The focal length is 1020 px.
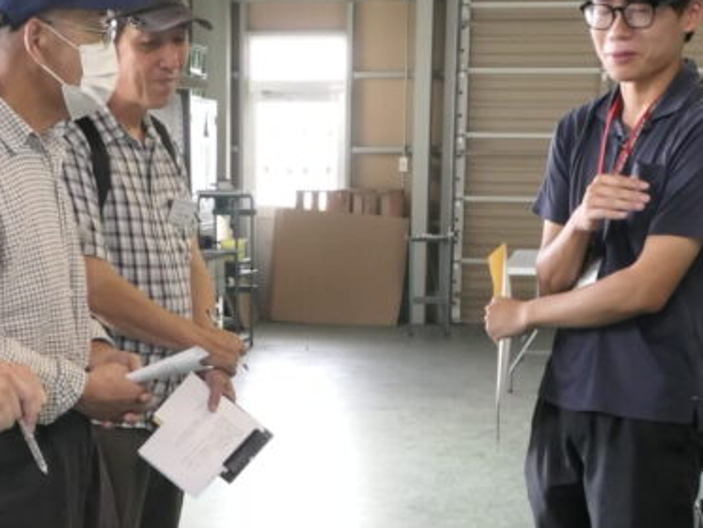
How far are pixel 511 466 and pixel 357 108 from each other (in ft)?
17.1

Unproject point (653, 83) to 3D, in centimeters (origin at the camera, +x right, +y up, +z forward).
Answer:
(54, 33, 192)

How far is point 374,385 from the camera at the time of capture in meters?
7.03

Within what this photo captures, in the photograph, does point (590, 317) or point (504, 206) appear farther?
point (504, 206)

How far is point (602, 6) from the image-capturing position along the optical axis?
6.17ft

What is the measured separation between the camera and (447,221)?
9.71 meters

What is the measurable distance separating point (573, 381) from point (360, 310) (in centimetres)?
765

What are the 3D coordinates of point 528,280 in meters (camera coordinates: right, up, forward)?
(1.56, -0.14, 9.28)

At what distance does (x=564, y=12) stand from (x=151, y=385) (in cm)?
813

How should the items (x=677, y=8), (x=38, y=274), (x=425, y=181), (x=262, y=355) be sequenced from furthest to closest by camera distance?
(x=425, y=181)
(x=262, y=355)
(x=677, y=8)
(x=38, y=274)

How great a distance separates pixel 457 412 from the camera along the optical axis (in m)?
6.37

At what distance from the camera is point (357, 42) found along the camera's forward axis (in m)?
9.71

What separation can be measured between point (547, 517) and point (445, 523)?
8.15 feet

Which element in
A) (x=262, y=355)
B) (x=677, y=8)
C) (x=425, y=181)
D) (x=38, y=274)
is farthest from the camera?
(x=425, y=181)

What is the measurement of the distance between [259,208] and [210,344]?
795 centimetres

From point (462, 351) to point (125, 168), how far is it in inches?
257

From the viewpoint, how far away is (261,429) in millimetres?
2102

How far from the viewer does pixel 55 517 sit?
1.59 metres

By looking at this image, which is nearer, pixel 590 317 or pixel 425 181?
pixel 590 317

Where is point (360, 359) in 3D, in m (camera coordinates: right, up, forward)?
(0.07, -0.74, 7.97)

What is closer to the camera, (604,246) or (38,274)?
(38,274)

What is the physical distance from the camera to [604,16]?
188cm

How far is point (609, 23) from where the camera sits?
6.17 feet
